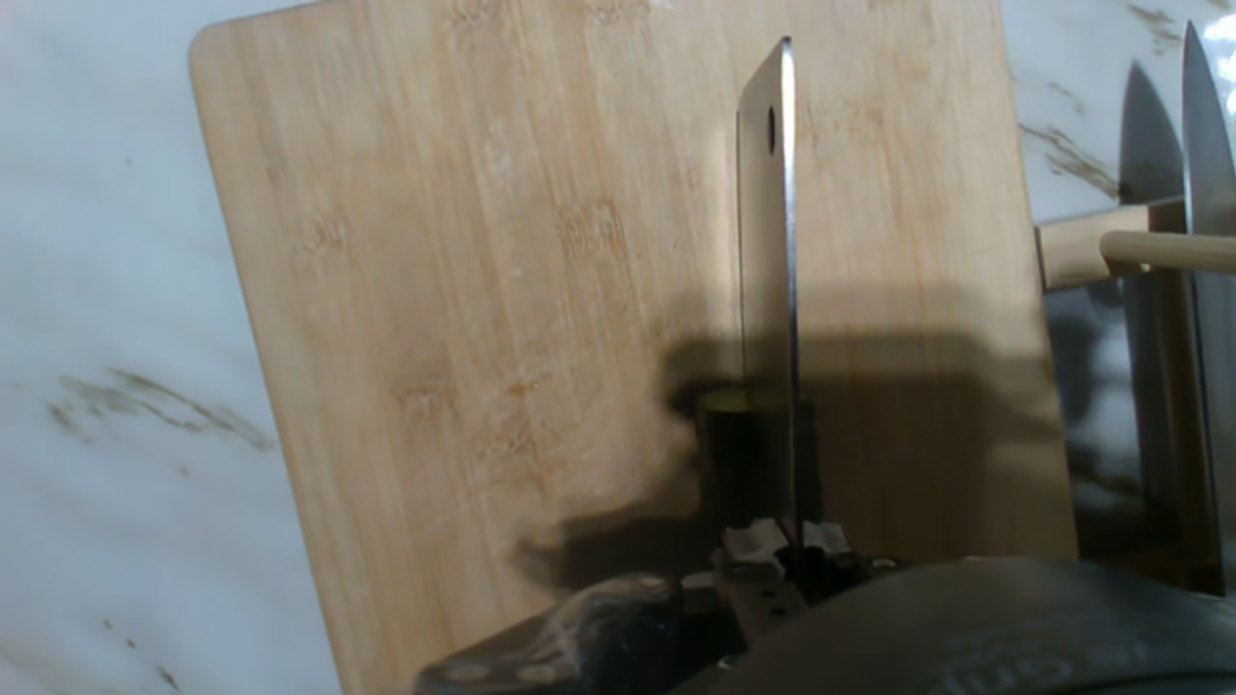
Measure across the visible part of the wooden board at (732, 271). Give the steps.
Actual size ≈ 23.3 cm
Edge pixels: (263, 366), (1028, 212)
Size in pixels = sqrt((1028 - 263)^2 + (366 - 212)^2) = 780 px
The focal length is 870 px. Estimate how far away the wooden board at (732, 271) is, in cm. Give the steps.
Distance from the camera = focal length * actual size / size in pixels = 870 * 23.3 / 780 = 26.0 cm
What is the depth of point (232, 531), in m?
0.295
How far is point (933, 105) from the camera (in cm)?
25.2
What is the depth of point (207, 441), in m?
0.291
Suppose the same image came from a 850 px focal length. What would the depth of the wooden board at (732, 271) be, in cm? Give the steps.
Distance from the camera = focal length * actual size / size in pixels = 850 * 23.3 / 780 = 25.4 cm
